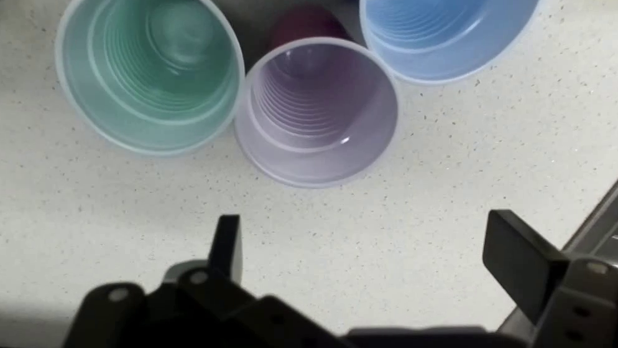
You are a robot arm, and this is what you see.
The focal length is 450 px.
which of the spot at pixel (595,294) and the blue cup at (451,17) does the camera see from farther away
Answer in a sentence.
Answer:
Of the pair the spot at pixel (595,294) and the blue cup at (451,17), the one farther out is the blue cup at (451,17).
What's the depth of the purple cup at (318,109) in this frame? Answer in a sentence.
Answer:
From the lens, the purple cup at (318,109) is about 0.328 metres away.
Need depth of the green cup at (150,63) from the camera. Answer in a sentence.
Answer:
The green cup at (150,63) has a depth from the camera of 0.307 metres.
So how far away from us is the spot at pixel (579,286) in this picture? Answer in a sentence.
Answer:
From the lens, the spot at pixel (579,286) is about 0.109 metres away.
